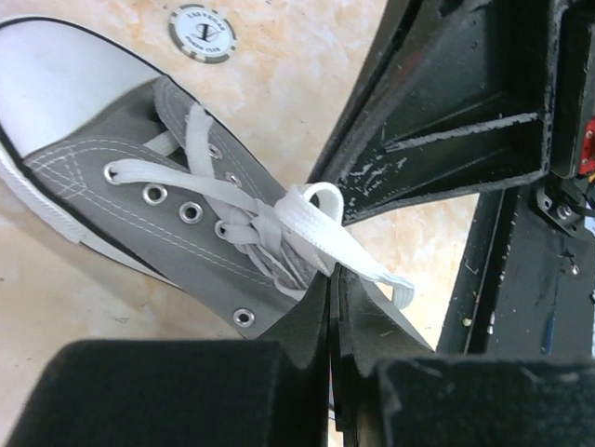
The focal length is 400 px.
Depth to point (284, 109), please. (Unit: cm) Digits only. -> 26.5
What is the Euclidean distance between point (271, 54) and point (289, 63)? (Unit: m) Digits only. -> 0.013
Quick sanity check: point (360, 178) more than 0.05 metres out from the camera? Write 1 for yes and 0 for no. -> 1
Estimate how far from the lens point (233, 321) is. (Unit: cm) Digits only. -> 17.4
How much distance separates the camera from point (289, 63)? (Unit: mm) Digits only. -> 277
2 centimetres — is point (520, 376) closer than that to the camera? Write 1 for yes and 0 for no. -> 0
